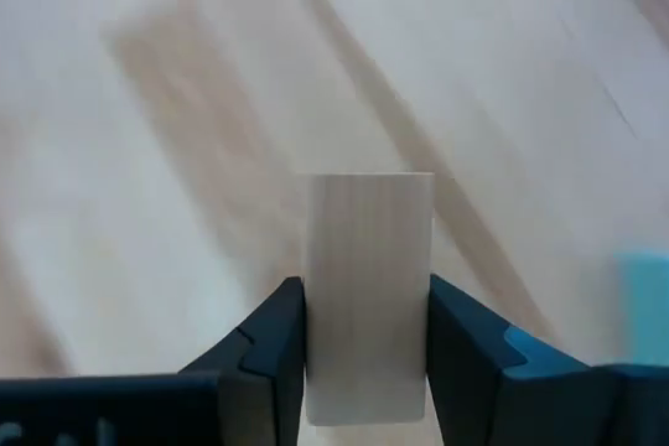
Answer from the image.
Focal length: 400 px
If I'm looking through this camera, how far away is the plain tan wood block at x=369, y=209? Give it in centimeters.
9.0 centimeters
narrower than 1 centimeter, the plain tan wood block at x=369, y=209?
No
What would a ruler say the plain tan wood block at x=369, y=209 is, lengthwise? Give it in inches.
2.3 inches
